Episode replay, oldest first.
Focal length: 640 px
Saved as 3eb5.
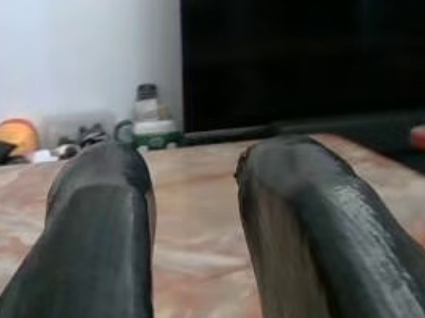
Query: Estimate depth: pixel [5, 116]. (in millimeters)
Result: The depth is 1148 mm.
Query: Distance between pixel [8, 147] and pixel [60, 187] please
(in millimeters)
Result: Estimated: 928 mm.
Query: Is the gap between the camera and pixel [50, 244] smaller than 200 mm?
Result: yes
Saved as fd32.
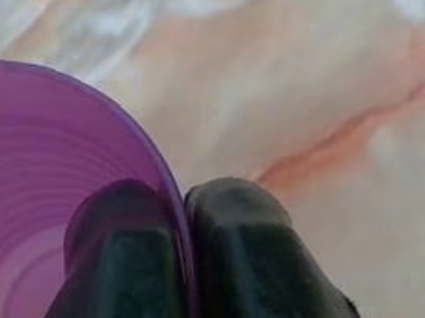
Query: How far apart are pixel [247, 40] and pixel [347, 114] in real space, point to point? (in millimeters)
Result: approx 41 mm
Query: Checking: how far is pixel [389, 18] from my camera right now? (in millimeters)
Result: Its depth is about 170 mm.
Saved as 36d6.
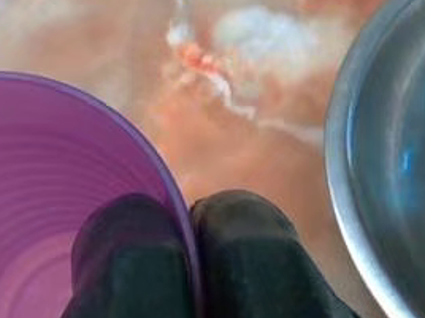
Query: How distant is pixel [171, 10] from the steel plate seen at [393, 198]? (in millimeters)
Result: I'd say 139 mm.
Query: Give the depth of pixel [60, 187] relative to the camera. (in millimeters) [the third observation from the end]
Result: 79 mm or so.
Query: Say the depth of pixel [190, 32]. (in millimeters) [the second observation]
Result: 197 mm, roughly.
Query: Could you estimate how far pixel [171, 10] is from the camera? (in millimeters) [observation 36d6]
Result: Close to 264 mm.
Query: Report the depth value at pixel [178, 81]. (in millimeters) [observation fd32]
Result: Its depth is about 187 mm.
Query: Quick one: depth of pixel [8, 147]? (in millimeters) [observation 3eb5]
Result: Maybe 957 mm.
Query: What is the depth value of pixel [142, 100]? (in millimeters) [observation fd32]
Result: I'd say 188 mm.
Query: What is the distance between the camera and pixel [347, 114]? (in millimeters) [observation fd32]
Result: Looks like 160 mm.
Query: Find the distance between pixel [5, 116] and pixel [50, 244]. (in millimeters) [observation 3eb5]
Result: Roughly 1148 mm.
